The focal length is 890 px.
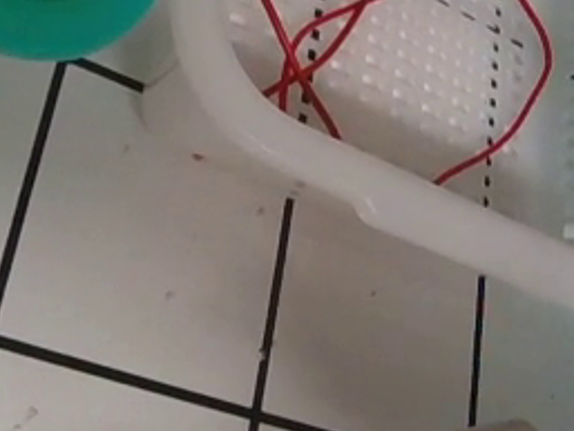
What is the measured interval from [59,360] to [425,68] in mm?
207

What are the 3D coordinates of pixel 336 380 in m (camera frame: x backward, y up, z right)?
(-0.335, -0.060, 0.017)

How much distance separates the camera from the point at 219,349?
0.309 metres

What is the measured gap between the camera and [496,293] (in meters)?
0.393

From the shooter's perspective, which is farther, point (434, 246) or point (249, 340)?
point (249, 340)

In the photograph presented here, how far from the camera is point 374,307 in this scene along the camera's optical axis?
35.3 centimetres

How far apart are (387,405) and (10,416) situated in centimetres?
14.7

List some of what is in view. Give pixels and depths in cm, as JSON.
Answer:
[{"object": "white basket", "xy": [490, 253], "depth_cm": 24.5}]

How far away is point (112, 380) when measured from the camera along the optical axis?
0.931ft

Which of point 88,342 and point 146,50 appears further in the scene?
point 146,50

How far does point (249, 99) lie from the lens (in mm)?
206

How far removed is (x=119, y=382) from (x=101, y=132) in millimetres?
84

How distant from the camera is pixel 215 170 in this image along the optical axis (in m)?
0.322

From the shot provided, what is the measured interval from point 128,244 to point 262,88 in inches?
3.36

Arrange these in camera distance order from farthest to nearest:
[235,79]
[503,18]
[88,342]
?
[503,18]
[88,342]
[235,79]

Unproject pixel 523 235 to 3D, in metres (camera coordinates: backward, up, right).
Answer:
(-0.251, -0.005, 0.062)

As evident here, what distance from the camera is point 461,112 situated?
0.399 m

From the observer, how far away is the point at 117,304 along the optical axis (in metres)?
0.290
